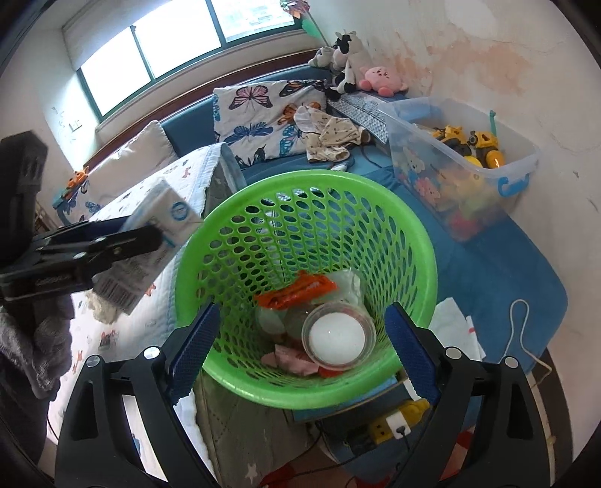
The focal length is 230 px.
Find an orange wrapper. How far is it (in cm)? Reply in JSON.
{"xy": [297, 291], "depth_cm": 33.7}
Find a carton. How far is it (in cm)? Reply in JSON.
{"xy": [166, 220], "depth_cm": 14.7}
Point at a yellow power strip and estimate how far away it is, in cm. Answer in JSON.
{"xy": [380, 428], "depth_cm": 28.2}
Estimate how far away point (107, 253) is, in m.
0.11
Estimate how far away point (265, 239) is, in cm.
34.9
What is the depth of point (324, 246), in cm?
38.4
